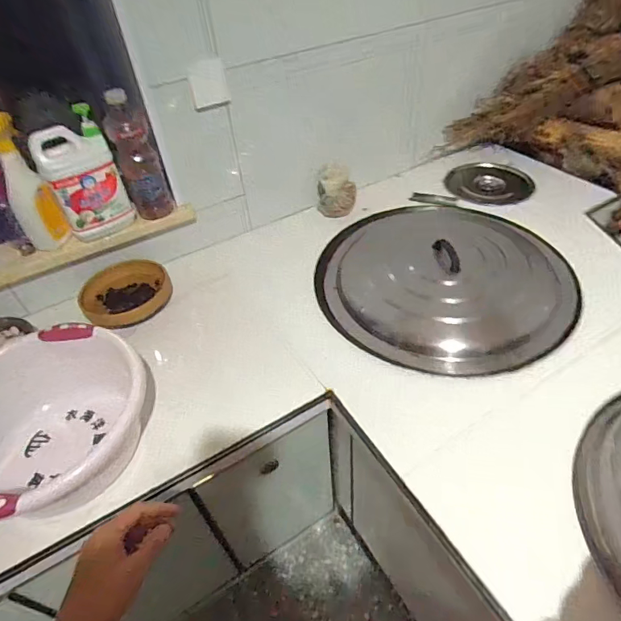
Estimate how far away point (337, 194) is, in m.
1.186
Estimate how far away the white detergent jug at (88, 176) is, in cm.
92.5
